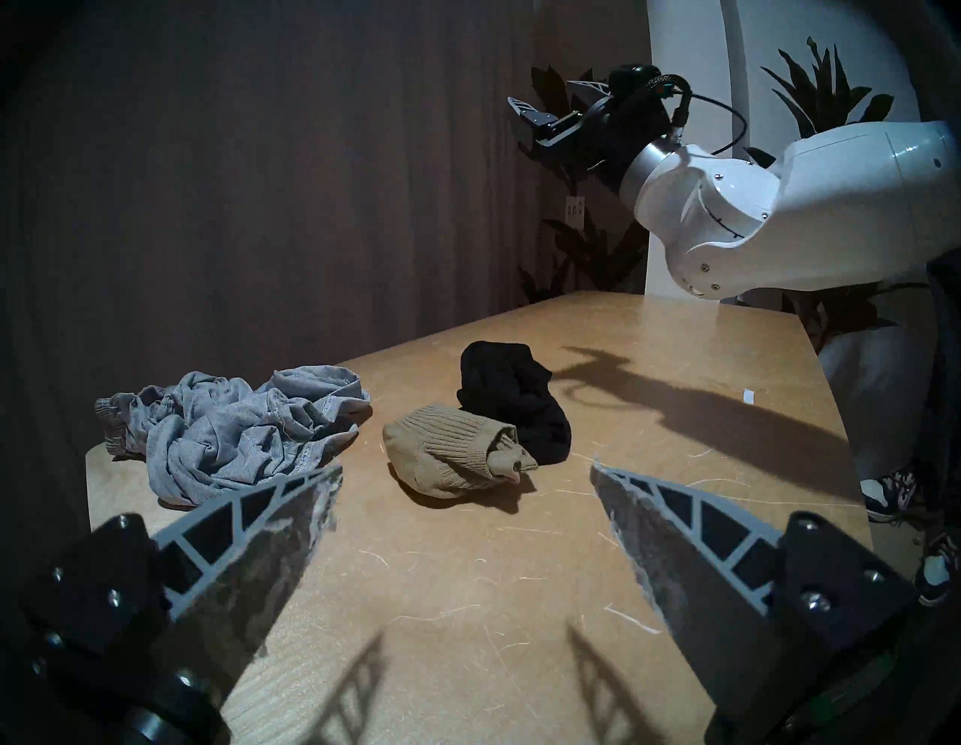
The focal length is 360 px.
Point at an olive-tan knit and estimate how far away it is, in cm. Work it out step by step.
Location: (445, 451)
Edge pixels: (393, 465), (515, 431)
Span in the image = sqrt((515 - 393)^2 + (465 - 431)^2) = 127 px
True span: about 9.0 cm
Depth = focal length * true span / span in the image = 360 * 9.0 / 127 = 25.5 cm
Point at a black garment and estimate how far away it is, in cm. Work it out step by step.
Location: (505, 384)
Edge pixels: (462, 354), (570, 431)
Span in the image = sqrt((570 - 462)^2 + (431 - 354)^2) = 133 px
True span: about 12.1 cm
Depth = focal length * true span / span in the image = 360 * 12.1 / 133 = 32.8 cm
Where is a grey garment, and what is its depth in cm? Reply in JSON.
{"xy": [208, 435], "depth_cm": 25.1}
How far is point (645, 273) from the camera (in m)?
1.347
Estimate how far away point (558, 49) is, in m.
1.441
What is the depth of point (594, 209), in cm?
136.9
